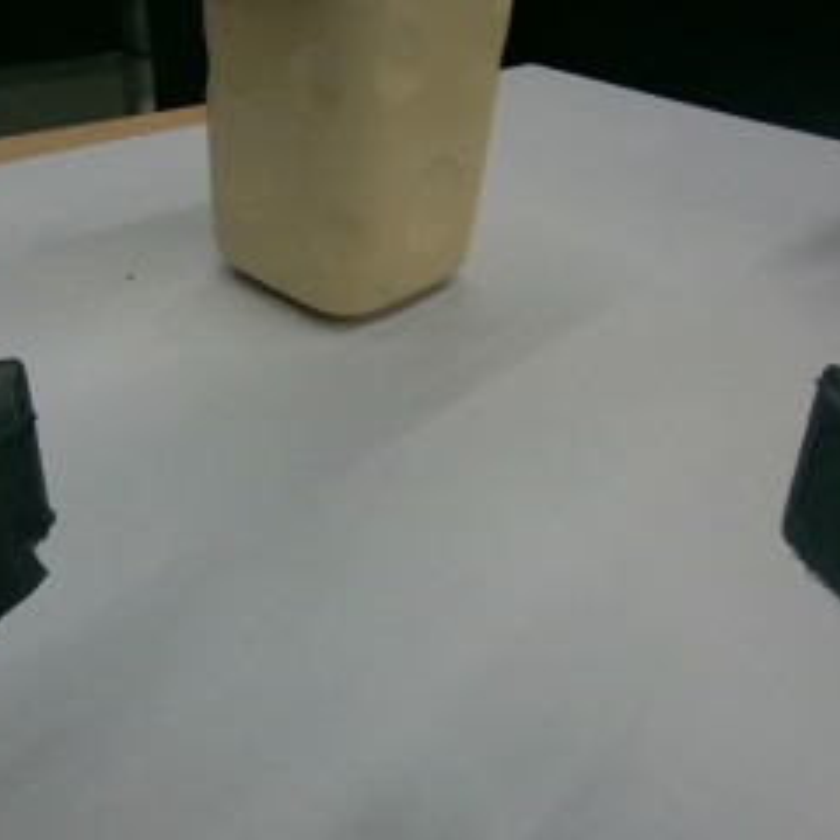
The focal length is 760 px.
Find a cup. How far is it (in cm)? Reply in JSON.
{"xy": [355, 148], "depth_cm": 23.1}
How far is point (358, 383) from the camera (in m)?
0.25
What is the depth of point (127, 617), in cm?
16.3
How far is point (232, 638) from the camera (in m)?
0.16
